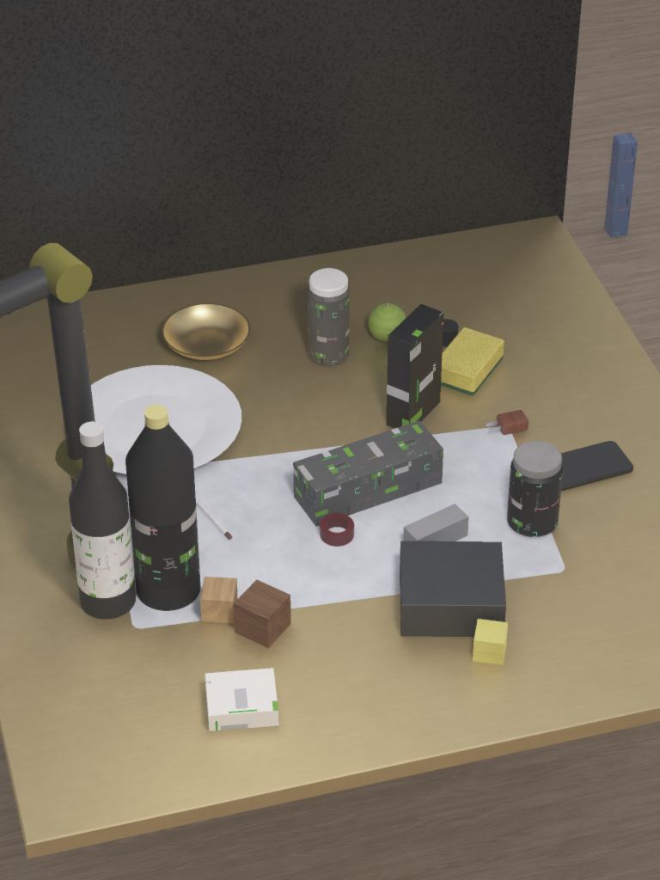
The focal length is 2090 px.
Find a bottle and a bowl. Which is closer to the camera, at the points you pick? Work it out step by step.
Bottle: pixel (163, 515), depth ≈ 270.5 cm
Bowl: pixel (205, 331), depth ≈ 328.8 cm
Comparison: 270.5 < 328.8
Answer: bottle
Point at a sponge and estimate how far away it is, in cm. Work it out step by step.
Pixel: (470, 360)
Edges: (442, 352), (493, 369)
Span in the image = √((493 − 442)² + (369 − 352)²) = 54 px
Actual span ≈ 8.2 cm
Distance = focal length × actual span / span in the image = 2090 × 8.2 / 54 = 317.4 cm
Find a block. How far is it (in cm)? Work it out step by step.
Pixel: (262, 614)
Edges: (235, 601), (288, 625)
Span in the image = √((288 − 235)² + (625 − 601)²) = 58 px
Actual span ≈ 8.1 cm
Distance = focal length × actual span / span in the image = 2090 × 8.1 / 58 = 291.9 cm
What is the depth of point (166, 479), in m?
2.668
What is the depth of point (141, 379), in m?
3.180
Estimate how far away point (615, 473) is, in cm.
302.1
